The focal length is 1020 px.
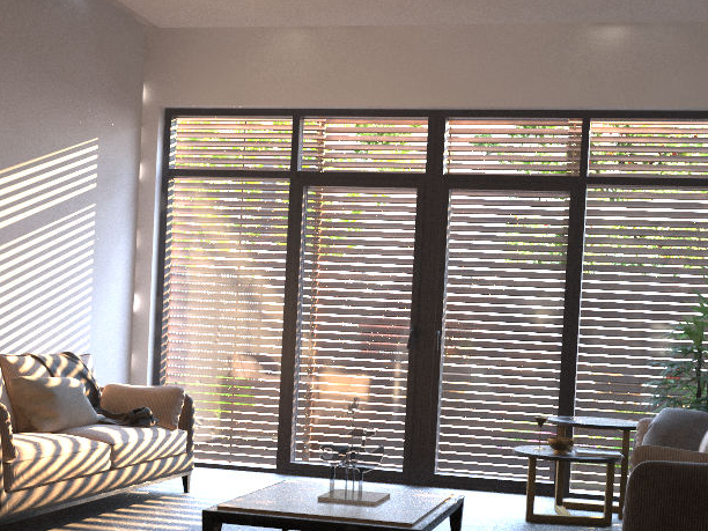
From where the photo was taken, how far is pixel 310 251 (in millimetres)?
8304

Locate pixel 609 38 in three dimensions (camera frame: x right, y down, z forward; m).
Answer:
(1.87, -1.66, 7.60)

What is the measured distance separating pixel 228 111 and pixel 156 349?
202cm

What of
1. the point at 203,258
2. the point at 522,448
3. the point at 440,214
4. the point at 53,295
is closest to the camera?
the point at 522,448

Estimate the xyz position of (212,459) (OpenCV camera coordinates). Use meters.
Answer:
(-1.16, 1.59, 8.40)

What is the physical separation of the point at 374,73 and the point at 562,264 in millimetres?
2066

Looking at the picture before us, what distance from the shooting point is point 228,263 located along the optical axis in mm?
8494

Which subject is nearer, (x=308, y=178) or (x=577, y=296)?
(x=577, y=296)

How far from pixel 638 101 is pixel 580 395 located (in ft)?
7.24

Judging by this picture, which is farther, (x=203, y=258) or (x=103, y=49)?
(x=203, y=258)

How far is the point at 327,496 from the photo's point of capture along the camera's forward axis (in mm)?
5037

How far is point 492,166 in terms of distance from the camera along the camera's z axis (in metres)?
7.95

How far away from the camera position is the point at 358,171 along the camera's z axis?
8.24 meters

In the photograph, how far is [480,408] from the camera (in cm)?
781

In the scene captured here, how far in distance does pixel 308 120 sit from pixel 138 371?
245cm

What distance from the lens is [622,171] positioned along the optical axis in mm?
7661

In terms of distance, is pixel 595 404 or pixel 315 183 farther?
pixel 315 183

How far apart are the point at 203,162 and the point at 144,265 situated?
3.18 feet

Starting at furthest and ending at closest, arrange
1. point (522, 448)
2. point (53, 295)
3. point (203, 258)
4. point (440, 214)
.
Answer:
point (203, 258) → point (440, 214) → point (53, 295) → point (522, 448)

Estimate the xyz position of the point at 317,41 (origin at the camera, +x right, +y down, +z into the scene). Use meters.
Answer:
(-0.27, -1.73, 8.24)

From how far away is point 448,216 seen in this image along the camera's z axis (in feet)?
26.1

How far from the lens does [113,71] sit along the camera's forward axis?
8172 millimetres

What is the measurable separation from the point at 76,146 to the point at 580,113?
3694mm
